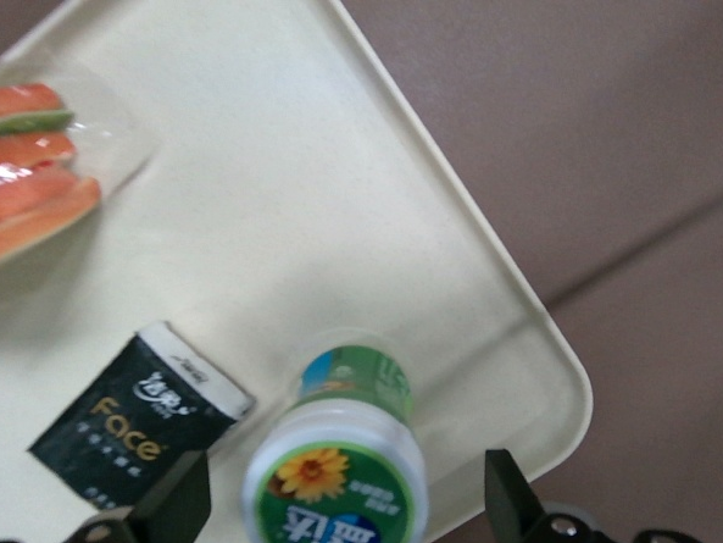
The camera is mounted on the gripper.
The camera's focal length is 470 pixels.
At what distance from the camera does the green-rimmed flower label at 333,505 appear? No need to be exact.
131mm
Tell me if the tray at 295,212 is further right than the fingers. Answer yes or no.
no
Need the left-right offset of the green-rimmed flower label at 333,505 wrt the fingertips. No need to be exact.
left by 3mm
tcp to the tray along the approach axis, how far
No need to be exact.
55mm
How much do I need to move up or down, in my own frame, to center the gripper on the green-rimmed flower label at 333,505? No need to be exact.
down by 3mm
